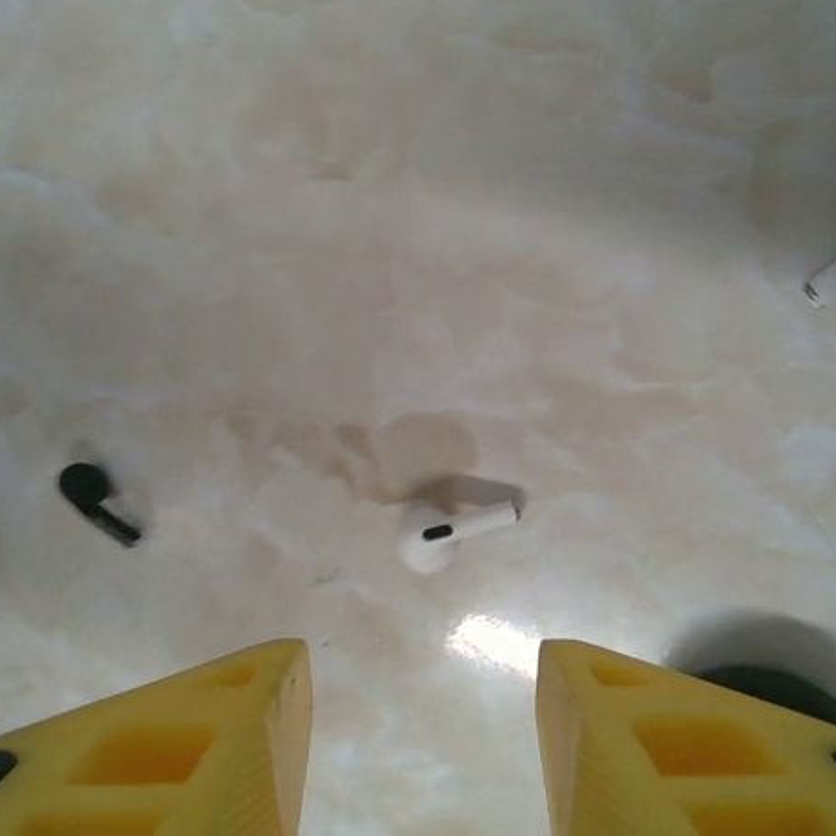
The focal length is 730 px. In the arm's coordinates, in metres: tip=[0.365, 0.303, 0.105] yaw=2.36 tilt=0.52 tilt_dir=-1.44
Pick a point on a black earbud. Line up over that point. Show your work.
Black earbud: pixel (97, 498)
Where the gripper would land: (577, 494)
Error right in the image: about -0.149 m
Error up in the image: about -0.015 m
Image right, in the arm's axes = (cos(yaw), sin(yaw)) = (cos(2.36), sin(2.36)) = (-0.710, 0.704)
Image up, in the arm's axes = (-sin(yaw), cos(yaw)) = (-0.704, -0.710)
Move = error right * image right + error up * image up = -0.149 * (-0.710, 0.704) + (-0.015) * (-0.704, -0.710) = (0.116, -0.094) m
Goal = tip + move = (0.365, 0.303) + (0.116, -0.094) = (0.481, 0.209) m
Length of the move = sqrt(0.116^2 + (-0.094)^2) = 0.149 m
Lined up before the move (within 0.02 m)? 0.149 >= 0.02, so no
